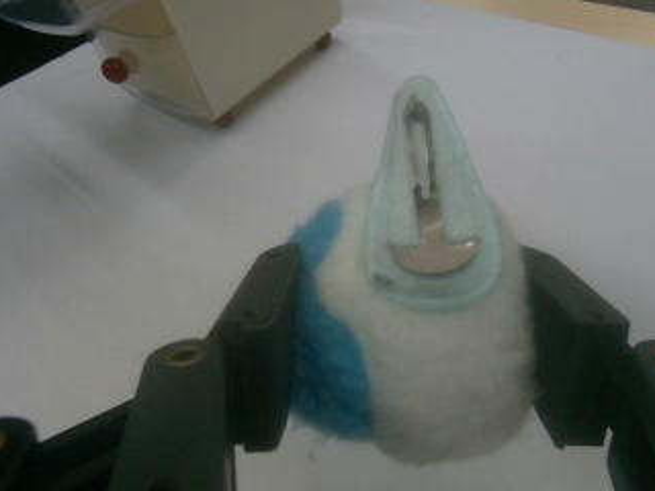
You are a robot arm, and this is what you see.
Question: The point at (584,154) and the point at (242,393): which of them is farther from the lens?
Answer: the point at (584,154)

